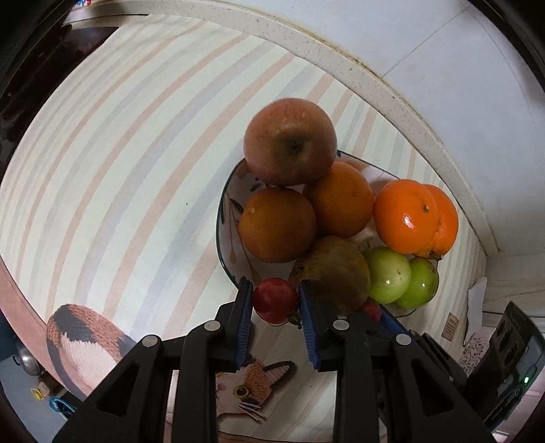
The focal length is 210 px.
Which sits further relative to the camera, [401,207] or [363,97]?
[363,97]

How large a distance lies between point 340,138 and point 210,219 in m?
0.17

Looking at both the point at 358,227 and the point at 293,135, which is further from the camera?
the point at 358,227

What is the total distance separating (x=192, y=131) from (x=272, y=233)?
13.6cm

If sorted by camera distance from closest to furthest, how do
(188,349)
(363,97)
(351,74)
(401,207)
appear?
1. (188,349)
2. (401,207)
3. (351,74)
4. (363,97)

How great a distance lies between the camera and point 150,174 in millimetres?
164

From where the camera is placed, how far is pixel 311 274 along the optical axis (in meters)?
0.13

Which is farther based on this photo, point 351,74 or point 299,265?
point 351,74

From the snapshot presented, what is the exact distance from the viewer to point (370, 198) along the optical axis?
0.511ft

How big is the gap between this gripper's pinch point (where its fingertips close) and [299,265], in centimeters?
2.3

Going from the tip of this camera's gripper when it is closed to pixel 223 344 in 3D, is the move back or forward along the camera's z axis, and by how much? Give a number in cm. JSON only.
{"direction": "back", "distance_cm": 6.3}

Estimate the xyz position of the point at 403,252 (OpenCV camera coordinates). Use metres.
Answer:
(0.109, 0.018, 0.152)

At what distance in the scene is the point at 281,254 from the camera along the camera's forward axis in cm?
13.6

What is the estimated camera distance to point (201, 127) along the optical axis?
0.18m

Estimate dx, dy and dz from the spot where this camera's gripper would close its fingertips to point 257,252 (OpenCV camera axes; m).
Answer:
(-0.011, -0.021, 0.009)

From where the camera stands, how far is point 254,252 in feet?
0.46

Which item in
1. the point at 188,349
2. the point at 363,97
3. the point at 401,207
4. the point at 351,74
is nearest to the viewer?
the point at 188,349

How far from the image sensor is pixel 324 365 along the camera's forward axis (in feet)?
0.20

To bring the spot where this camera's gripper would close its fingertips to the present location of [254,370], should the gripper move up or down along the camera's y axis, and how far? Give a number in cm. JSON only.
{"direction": "down", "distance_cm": 10.1}

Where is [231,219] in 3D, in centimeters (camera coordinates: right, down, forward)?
(-3.3, -0.9, 15.9)

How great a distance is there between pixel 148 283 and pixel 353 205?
0.18 meters

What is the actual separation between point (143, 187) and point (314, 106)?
6.19 inches

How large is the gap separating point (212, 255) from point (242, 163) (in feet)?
0.27

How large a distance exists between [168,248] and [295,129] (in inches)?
5.45

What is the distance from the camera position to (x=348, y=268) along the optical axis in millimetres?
128

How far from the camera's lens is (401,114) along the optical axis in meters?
0.23

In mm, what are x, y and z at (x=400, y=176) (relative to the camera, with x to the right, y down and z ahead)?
(177, -77, 248)
